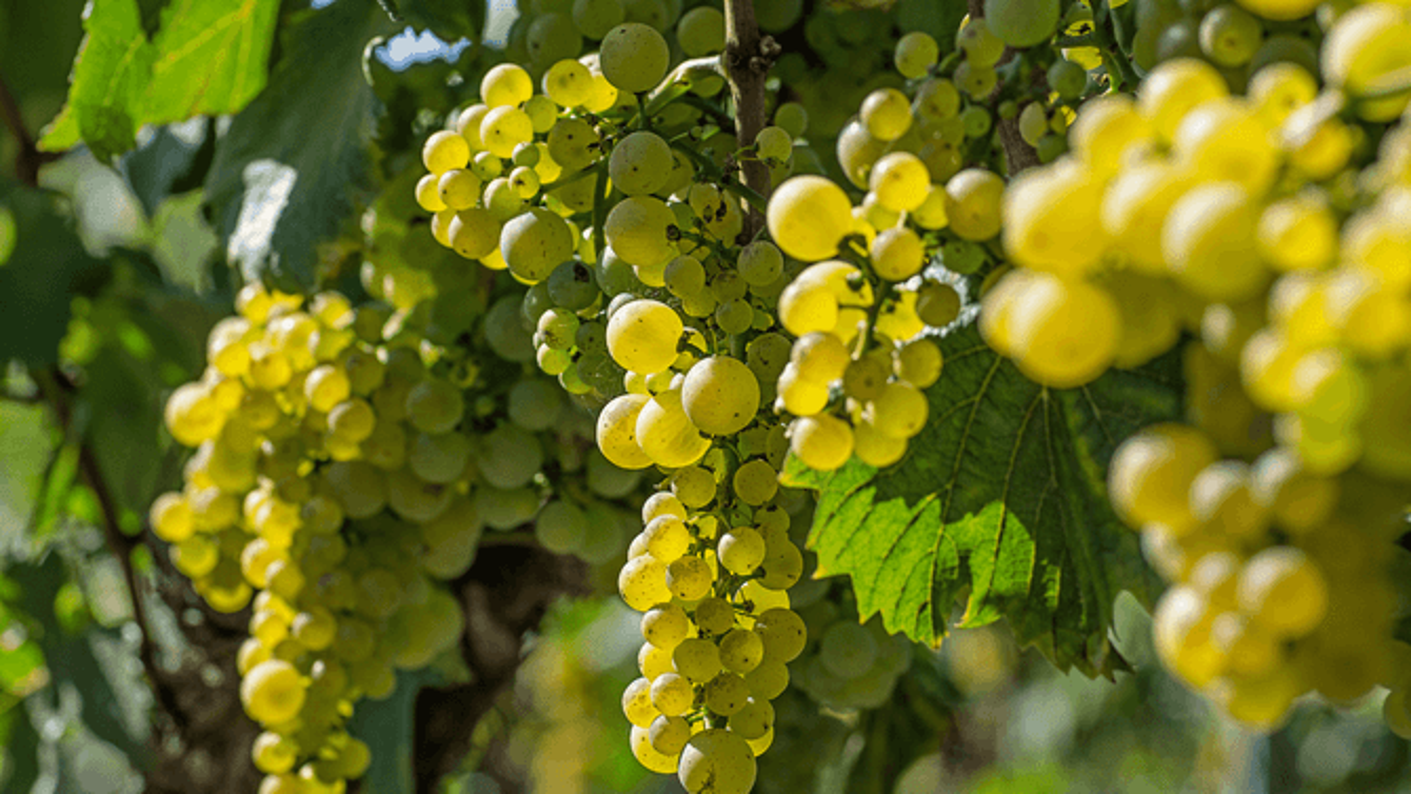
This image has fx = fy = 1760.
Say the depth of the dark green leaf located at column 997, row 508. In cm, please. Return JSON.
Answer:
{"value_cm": 35.9}
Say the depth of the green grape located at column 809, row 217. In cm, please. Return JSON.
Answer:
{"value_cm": 29.3}
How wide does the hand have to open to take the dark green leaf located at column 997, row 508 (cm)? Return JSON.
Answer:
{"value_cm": 8.0}
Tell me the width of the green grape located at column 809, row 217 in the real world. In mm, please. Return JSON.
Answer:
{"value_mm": 14}
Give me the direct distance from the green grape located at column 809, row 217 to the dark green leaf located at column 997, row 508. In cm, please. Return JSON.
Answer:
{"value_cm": 9.4}
